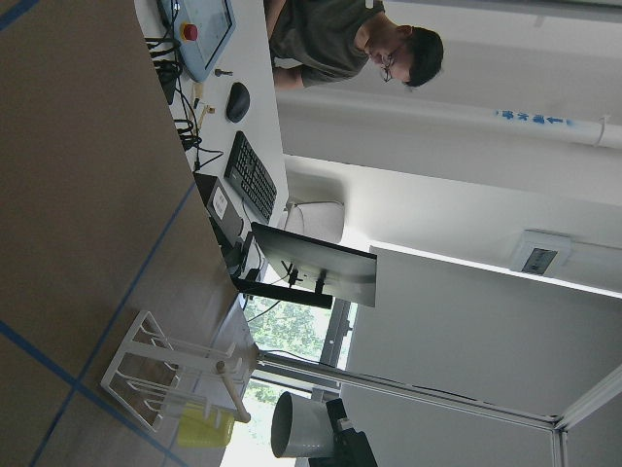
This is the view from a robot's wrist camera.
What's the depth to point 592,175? 2.25 metres.
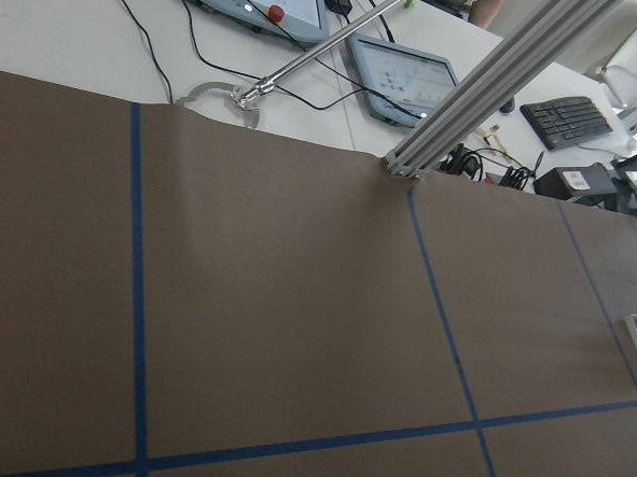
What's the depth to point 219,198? 0.59 metres.
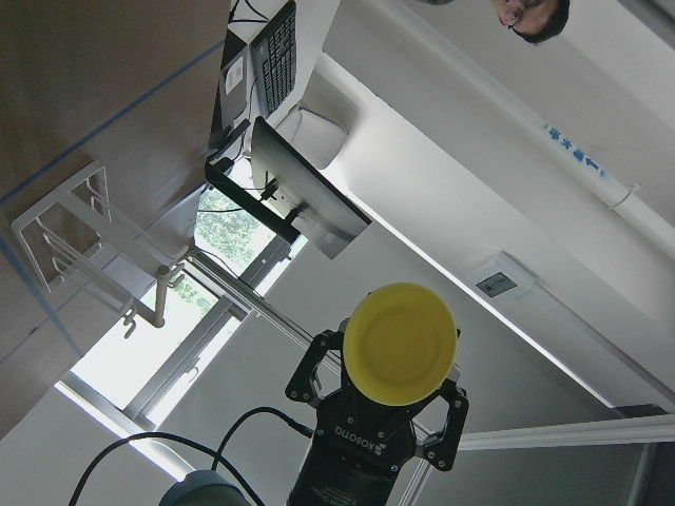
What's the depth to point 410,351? 0.35 metres.
